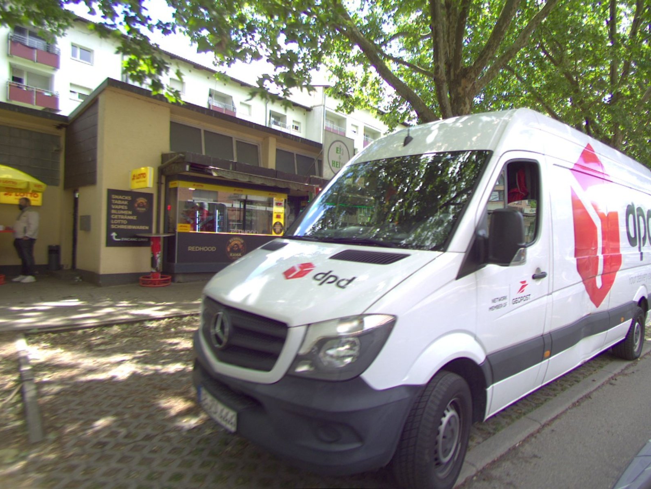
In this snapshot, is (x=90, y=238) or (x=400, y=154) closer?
(x=400, y=154)

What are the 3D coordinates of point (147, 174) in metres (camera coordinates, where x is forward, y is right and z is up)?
(8.48, -3.68, 1.41)

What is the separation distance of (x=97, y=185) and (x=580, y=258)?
9.03 m

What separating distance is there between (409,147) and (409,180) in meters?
1.06

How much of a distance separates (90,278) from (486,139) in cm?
913

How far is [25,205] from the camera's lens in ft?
29.9

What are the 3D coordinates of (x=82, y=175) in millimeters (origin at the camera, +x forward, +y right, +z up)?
(9481, -5579, 1544)

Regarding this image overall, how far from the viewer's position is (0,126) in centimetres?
968

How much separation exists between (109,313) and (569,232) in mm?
6171

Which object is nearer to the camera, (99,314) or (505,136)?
(505,136)

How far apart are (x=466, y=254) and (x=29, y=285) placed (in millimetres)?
9287

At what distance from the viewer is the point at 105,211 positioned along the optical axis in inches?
344

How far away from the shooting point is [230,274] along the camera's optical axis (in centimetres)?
283

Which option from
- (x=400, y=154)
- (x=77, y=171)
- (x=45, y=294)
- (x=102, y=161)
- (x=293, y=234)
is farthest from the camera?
(x=77, y=171)

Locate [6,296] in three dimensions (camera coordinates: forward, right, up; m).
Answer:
(7.28, -5.59, -0.88)

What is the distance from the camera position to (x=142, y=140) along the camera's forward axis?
30.5 ft

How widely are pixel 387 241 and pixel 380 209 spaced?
1993 mm

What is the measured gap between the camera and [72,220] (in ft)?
34.8

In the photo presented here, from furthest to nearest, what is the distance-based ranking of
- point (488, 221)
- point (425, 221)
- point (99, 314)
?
point (99, 314)
point (425, 221)
point (488, 221)

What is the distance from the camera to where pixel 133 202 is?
9.13m

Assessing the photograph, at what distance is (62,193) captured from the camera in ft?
34.3

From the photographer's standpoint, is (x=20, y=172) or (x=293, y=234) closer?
(x=293, y=234)

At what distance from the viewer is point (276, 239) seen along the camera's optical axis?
11.9ft
